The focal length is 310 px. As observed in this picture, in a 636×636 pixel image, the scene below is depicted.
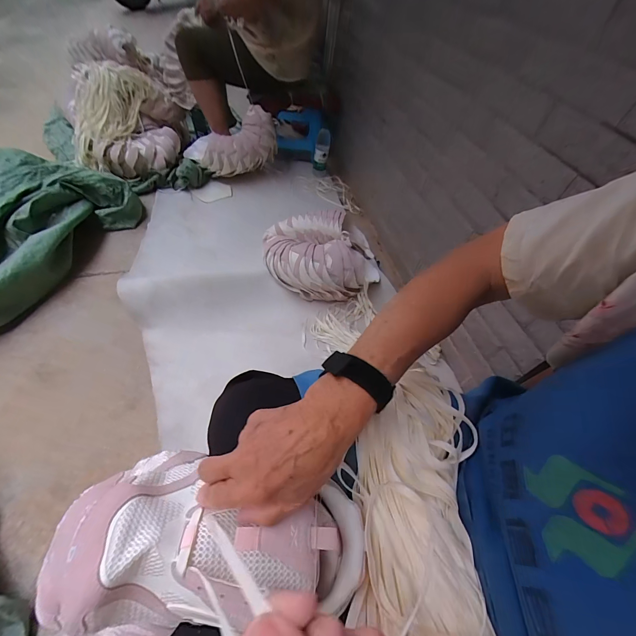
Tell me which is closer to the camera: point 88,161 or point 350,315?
point 350,315

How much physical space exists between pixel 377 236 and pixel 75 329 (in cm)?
107.6

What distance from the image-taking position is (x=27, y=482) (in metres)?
0.651

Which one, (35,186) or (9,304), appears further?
(35,186)

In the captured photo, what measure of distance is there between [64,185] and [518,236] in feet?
4.520

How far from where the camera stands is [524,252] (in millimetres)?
249

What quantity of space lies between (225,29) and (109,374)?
4.499 feet

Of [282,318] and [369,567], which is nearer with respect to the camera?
[369,567]

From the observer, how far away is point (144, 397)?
776mm

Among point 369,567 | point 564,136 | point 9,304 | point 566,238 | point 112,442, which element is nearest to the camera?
point 566,238

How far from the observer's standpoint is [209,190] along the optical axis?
54.88 inches

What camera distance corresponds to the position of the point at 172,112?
1505mm

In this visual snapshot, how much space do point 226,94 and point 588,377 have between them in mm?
1954

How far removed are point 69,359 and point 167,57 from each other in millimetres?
1359

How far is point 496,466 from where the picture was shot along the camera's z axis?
10.49 inches

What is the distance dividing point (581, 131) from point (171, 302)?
99.2 centimetres

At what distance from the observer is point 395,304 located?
0.290m

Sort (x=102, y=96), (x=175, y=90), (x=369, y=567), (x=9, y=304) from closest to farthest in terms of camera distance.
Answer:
(x=369, y=567) < (x=9, y=304) < (x=102, y=96) < (x=175, y=90)

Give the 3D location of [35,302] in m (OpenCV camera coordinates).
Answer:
(-0.820, -0.046, 0.891)

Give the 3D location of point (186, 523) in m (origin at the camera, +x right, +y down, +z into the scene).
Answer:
(-0.107, 0.168, 0.251)

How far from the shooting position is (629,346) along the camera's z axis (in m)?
0.201

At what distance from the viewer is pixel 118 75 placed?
1259 mm

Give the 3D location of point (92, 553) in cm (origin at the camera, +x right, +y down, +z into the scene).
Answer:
(-16.7, 17.5, 22.8)
